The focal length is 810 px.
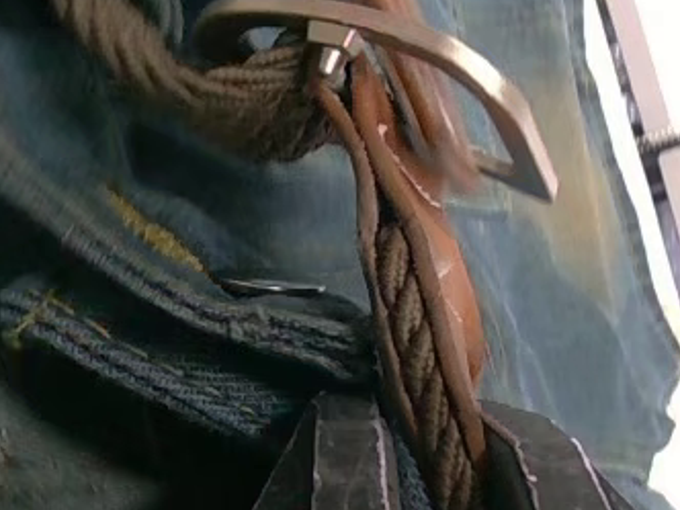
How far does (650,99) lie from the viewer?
0.675 metres

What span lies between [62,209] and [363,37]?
3.9 centimetres

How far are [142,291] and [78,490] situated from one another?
0.94 inches

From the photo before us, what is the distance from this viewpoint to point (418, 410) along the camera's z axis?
0.079 m

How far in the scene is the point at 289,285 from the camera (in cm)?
9.7

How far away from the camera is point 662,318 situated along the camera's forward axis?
413mm

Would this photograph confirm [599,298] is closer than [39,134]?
No

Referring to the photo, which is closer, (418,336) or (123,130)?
(418,336)

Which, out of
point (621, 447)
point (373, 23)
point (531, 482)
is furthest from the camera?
point (621, 447)

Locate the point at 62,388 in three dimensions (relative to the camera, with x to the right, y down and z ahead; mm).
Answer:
(-31, 15, 92)

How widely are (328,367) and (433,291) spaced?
14mm

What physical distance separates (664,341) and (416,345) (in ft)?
1.193

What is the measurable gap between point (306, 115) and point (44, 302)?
3.7 centimetres

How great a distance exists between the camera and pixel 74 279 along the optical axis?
0.092m

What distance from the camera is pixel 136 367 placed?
0.288ft

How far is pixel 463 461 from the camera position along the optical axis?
77mm

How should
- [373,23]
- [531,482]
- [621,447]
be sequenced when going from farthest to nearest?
[621,447], [373,23], [531,482]

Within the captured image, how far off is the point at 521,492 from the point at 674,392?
16.11 inches

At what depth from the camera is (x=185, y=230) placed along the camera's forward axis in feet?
0.342

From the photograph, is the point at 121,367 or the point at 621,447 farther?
the point at 621,447

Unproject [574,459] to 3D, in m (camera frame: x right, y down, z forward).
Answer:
(0.022, 0.019, 0.074)

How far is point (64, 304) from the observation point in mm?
91

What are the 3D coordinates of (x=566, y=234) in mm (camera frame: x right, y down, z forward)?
(93, -8, 328)
